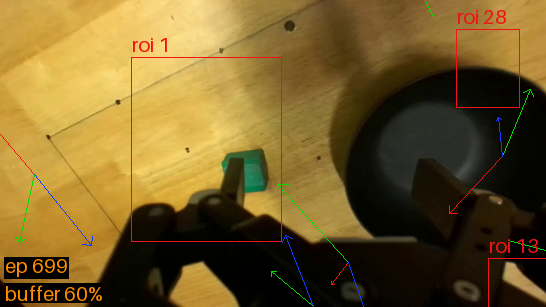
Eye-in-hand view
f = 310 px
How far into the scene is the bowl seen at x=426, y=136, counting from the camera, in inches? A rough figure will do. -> about 14 inches
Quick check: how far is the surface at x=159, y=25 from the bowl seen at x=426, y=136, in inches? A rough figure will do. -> about 13 inches
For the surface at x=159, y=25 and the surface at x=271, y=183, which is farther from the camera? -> the surface at x=271, y=183
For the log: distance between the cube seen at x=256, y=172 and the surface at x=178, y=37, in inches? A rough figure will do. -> about 7 inches
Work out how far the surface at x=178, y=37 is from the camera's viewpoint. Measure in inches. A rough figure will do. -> about 14 inches
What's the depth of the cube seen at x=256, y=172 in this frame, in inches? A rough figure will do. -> about 14 inches
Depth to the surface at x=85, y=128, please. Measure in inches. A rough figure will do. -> about 16 inches
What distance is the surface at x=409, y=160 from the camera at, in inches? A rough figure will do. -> about 14 inches
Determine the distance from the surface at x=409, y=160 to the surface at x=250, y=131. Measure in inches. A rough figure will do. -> about 8 inches
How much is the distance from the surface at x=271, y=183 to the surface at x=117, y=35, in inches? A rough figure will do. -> about 10 inches
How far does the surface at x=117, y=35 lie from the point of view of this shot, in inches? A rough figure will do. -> about 14 inches
